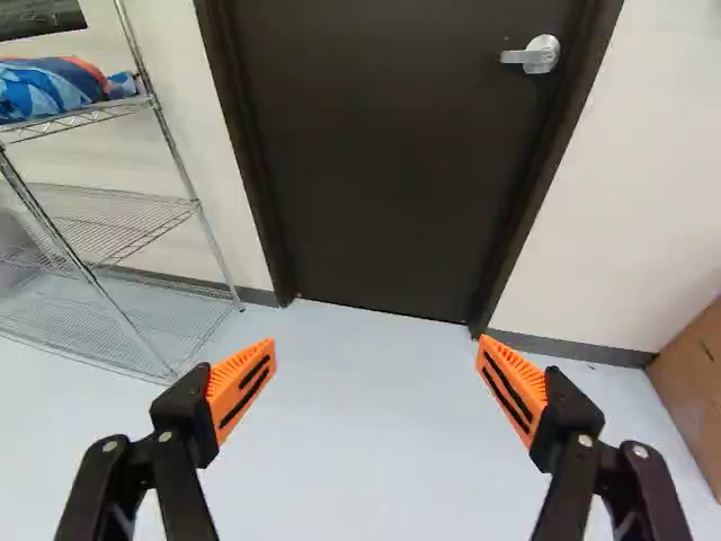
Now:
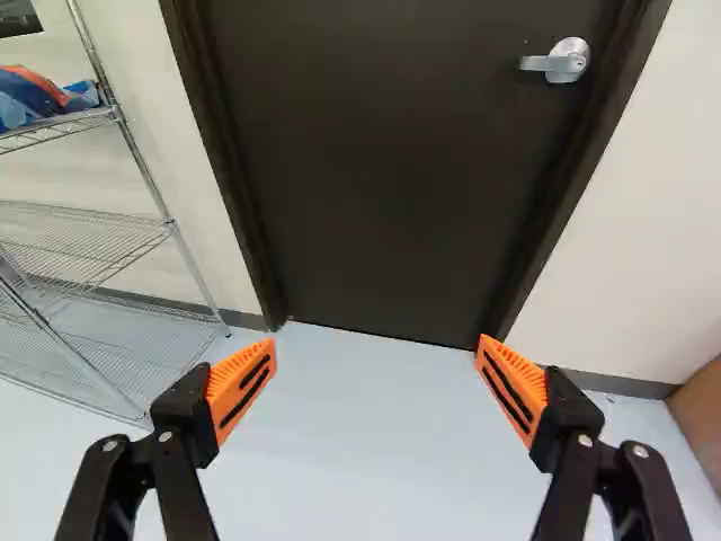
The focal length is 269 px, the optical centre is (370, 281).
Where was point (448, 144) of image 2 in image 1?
[441, 129]
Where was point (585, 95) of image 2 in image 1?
[556, 84]
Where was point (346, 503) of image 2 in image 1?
[349, 445]
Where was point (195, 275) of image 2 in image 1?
[215, 250]
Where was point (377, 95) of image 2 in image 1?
[380, 85]
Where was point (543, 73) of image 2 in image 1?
[521, 65]
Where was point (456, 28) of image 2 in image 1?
[446, 28]
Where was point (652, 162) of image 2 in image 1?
[616, 143]
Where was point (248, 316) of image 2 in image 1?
[261, 292]
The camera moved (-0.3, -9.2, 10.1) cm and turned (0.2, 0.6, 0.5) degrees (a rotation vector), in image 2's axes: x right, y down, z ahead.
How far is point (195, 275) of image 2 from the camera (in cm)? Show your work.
Match in image 1: (215, 250)
Lens distortion: small
With the camera's turn undone = (215, 250) rotated by (-0.2, -0.6, -0.5) degrees = (211, 252)
Disparity in y = 252 - 275 = -23 px
Pixels from centre = 252 - 281 = -29 px
Depth = (focal length * move down - pixels from centre * move ahead) / disparity = (269 * (-9.2) - (-29) * 10.1) / (-23) = (-2474.8 - (-292.9)) / (-23) = -2181.9 / (-23) = 94.9 cm
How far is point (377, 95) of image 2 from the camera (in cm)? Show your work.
Match in image 1: (380, 85)
Lens distortion: small
With the camera's turn undone = (380, 85) rotated by (-0.2, -0.6, -0.5) degrees = (375, 86)
Disparity in y = 86 - 95 = -9 px, too small to triangulate
Depth by eye ~ 60.4 cm
